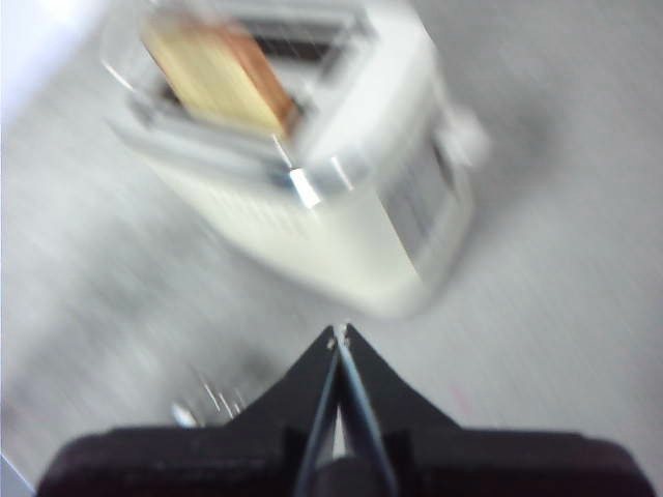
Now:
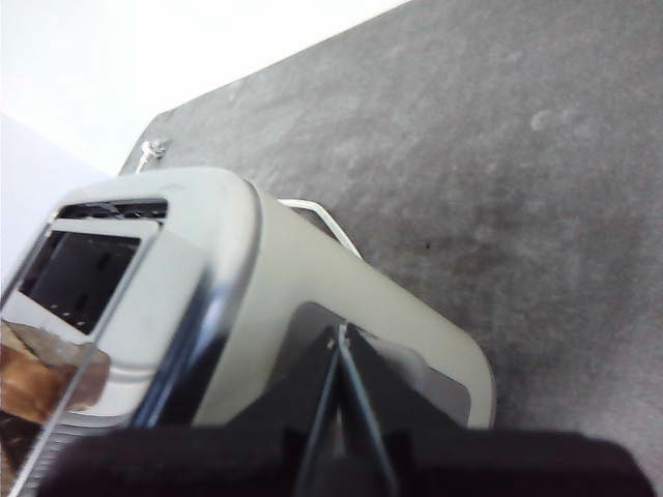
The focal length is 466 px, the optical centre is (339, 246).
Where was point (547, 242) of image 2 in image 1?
[512, 140]
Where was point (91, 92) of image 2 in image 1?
out of view
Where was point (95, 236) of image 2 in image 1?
[298, 39]
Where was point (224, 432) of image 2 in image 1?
on the gripper
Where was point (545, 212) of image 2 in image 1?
[514, 124]
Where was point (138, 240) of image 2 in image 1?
[350, 46]
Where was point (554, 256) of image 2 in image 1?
[514, 148]
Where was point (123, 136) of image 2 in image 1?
out of view
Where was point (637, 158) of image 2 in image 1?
[572, 105]
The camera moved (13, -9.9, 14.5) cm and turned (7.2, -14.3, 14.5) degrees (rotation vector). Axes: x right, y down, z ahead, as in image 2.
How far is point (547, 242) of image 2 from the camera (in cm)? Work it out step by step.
In image 1: (512, 140)
Lens distortion: small
Corrected for the turn = (512, 140) rotated by (-7.2, 14.3, -14.5) degrees = (623, 131)
Parallax in y = 131 - 242 = -111 px
Pixels from centre = 131 - 246 = -115 px
Depth = (focal length · move down - pixels from centre · move ahead) / parallax = (466 · (-9.9) - (-115) · 14.5) / (-111) = (-4613.4 - (-1667.5)) / (-111) = -2945.9 / (-111) = 26.5 cm
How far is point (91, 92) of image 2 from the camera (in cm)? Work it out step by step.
In image 1: out of view, so can't triangulate
Estimated depth ≈ 92.3 cm
